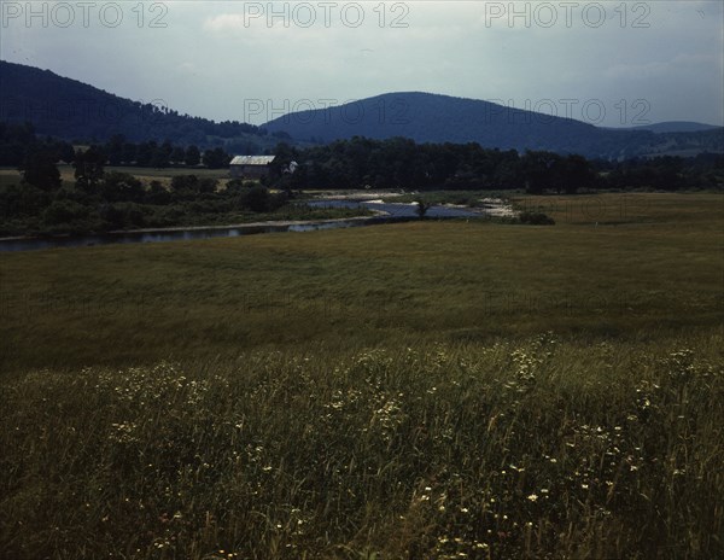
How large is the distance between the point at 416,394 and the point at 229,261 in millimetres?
54429

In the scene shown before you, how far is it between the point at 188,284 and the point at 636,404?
44437mm

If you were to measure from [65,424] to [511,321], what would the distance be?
28964 millimetres

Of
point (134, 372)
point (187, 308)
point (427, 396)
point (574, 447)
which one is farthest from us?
point (187, 308)

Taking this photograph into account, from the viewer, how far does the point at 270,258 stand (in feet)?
211

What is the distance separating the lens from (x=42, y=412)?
10047 mm

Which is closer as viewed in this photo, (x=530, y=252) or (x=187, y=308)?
(x=187, y=308)

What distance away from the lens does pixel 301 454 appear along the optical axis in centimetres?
766

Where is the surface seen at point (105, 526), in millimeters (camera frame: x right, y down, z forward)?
(-2896, 2787, 6207)

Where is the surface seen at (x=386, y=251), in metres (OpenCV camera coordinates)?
(3.08, -3.53, 68.44)

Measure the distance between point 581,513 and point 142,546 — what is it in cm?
488

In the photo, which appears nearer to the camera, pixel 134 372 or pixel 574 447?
pixel 574 447

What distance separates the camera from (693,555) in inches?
207

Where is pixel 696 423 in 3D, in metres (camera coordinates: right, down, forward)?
(5.02, 2.14, 8.24)

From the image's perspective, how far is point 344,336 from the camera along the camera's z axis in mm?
32219

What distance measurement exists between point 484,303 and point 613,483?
109 ft

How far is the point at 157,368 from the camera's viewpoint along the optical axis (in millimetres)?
15117

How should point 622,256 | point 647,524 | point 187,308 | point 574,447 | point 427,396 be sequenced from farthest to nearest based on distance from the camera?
point 622,256 > point 187,308 > point 427,396 > point 574,447 > point 647,524

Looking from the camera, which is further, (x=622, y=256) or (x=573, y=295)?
(x=622, y=256)

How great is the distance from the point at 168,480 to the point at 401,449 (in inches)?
122

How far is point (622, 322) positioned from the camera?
1275 inches

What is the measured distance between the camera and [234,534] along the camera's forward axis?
601 centimetres

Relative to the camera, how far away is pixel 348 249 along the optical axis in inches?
2805
